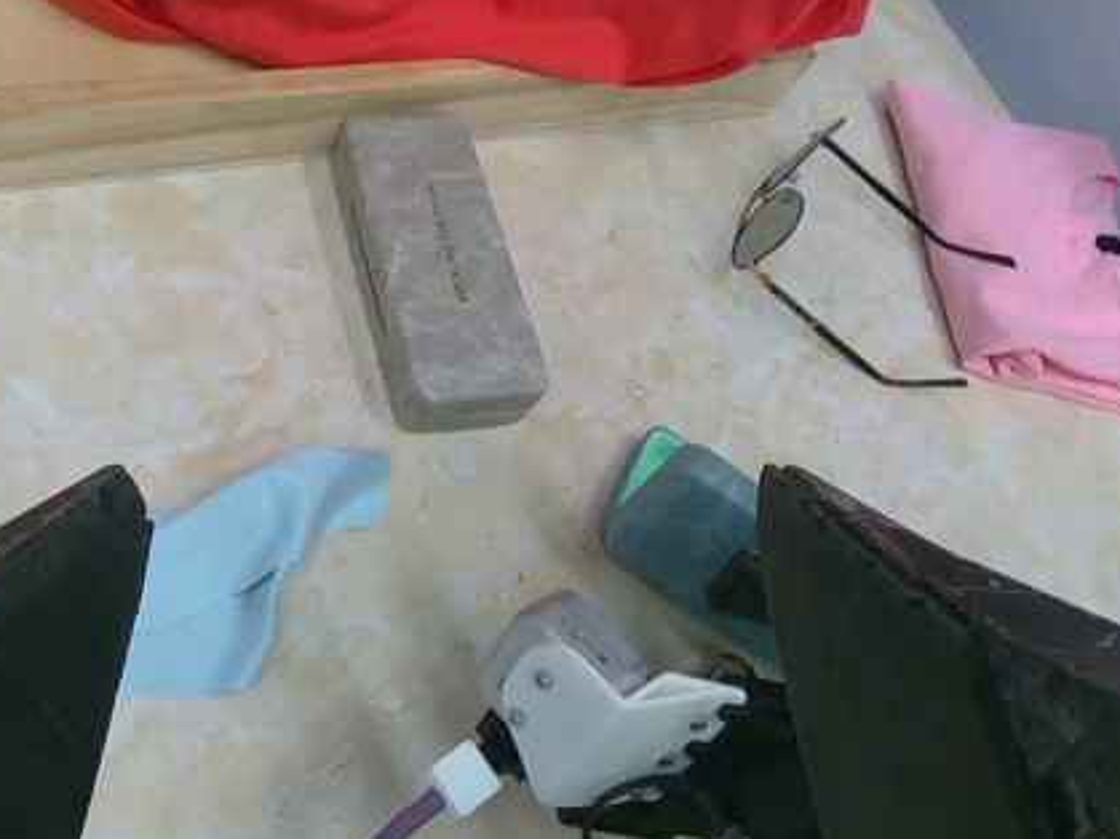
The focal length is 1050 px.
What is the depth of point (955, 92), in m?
0.790
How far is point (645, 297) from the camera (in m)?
0.569
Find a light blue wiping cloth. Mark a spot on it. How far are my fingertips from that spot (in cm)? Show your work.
Where the fingertips would meet: at (453, 494), depth ≈ 14.9 cm
Light blue wiping cloth: at (223, 559), depth ≈ 40.5 cm
Ahead = object depth - fingertip depth = 40.5 - 14.9 = 25.6 cm
Right of the fingertips ≈ -8.8 cm
Down from the fingertips ≈ 5.8 cm
Straight-line distance = √(ahead² + right² + down²) = √(25.6² + (-8.8)² + 5.8²) = 27.7 cm
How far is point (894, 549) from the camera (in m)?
0.110
